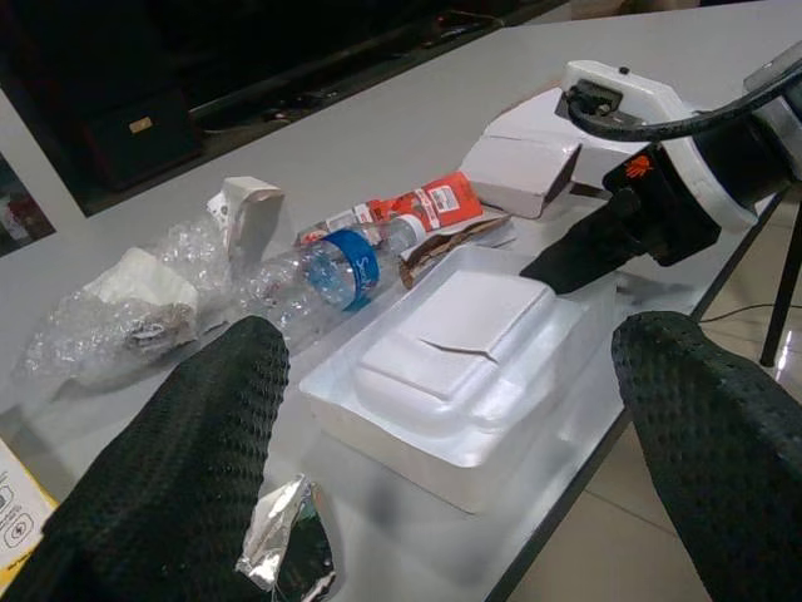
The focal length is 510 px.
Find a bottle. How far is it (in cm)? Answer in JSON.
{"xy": [313, 285], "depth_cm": 34.2}
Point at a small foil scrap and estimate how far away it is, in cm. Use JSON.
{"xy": [288, 558], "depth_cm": 18.7}
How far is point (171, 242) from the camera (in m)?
0.36
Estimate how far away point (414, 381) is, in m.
0.23
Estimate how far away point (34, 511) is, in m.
0.22
